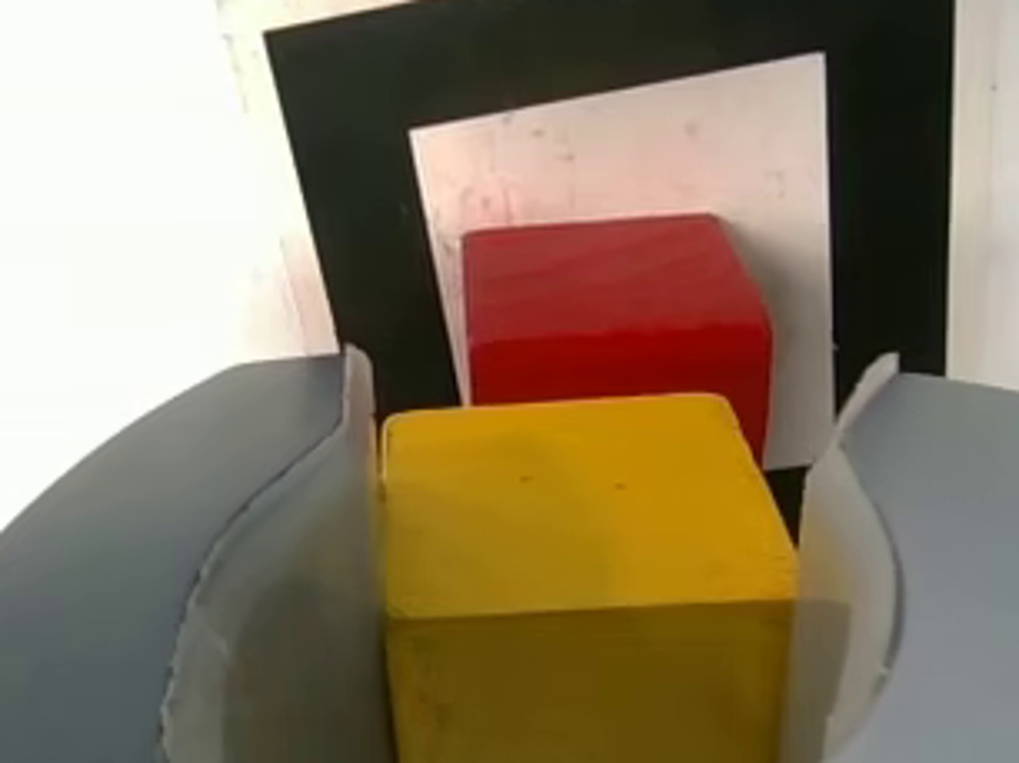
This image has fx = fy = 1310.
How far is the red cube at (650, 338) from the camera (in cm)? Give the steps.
Physical size ~ 3.9 cm
Opposite edges: (467, 338), (770, 338)
Size in the image = 770 - 467 = 303 px
Distance from the camera = focal length * physical size / size in the image = 1310 * 3.9 / 303 = 16.9 cm
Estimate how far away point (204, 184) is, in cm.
20.2
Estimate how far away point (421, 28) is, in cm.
18.8
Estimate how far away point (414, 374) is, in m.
0.218
